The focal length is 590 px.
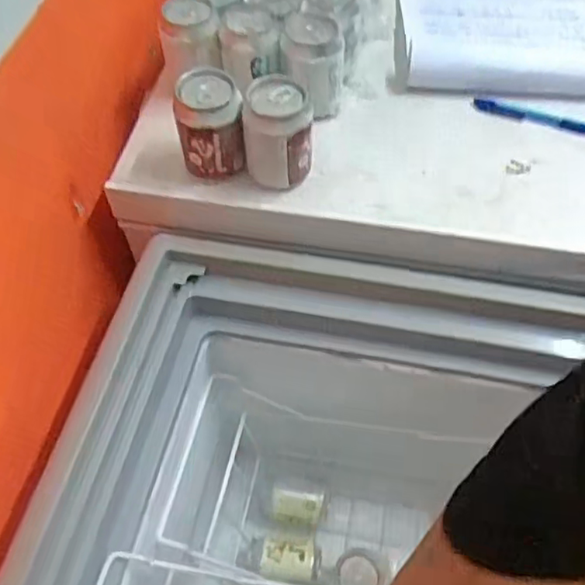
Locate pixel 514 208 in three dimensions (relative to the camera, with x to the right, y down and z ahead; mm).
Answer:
(214, -81, 572)

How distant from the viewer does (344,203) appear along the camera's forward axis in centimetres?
57.2

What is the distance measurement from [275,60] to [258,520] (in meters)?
0.60

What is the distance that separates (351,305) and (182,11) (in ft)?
1.12

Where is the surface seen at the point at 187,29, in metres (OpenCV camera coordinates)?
(-0.105, -0.264, 0.595)

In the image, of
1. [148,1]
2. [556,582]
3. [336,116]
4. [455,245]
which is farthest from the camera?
[148,1]

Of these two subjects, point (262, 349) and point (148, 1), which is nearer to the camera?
point (262, 349)

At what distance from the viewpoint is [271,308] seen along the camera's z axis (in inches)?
23.37

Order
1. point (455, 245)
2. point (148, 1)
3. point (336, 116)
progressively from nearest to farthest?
point (455, 245) < point (336, 116) < point (148, 1)

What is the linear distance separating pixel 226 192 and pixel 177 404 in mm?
228

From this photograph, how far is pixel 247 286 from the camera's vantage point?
1.944ft

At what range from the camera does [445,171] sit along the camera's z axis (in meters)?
0.59

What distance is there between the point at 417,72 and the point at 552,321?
301mm

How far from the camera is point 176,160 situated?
60.6 centimetres

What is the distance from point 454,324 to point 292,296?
159 millimetres

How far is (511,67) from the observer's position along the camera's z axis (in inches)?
25.37

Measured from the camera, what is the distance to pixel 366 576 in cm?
69.9

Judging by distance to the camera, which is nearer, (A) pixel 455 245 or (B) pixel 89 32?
(A) pixel 455 245

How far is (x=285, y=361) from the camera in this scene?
0.62 metres

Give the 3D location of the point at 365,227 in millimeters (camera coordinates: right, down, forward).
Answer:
(70, -63, 573)

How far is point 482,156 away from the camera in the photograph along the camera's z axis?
602 mm

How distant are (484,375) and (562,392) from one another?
0.25 meters

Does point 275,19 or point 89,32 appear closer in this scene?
point 275,19
